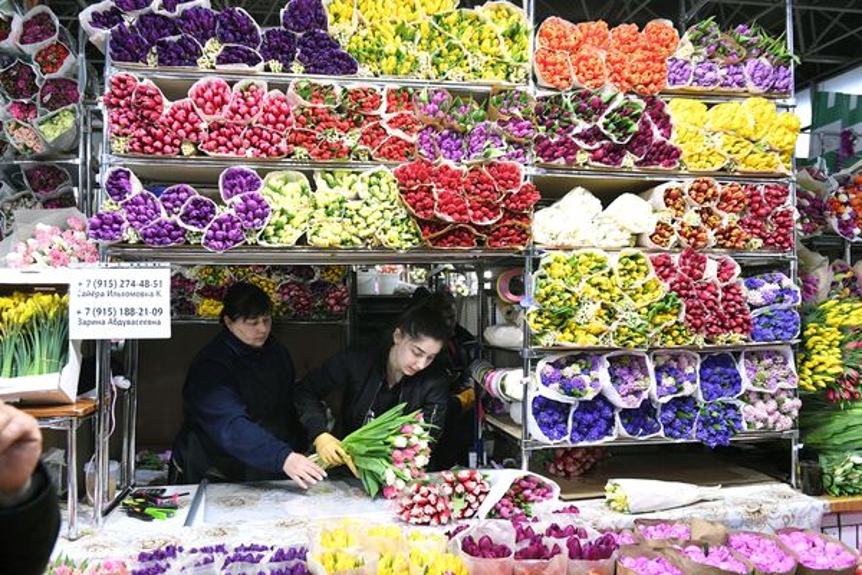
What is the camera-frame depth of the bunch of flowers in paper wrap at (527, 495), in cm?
289.5
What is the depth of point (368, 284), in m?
6.336
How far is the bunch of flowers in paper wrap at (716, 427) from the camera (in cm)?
325.0
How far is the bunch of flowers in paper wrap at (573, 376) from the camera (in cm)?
311.1
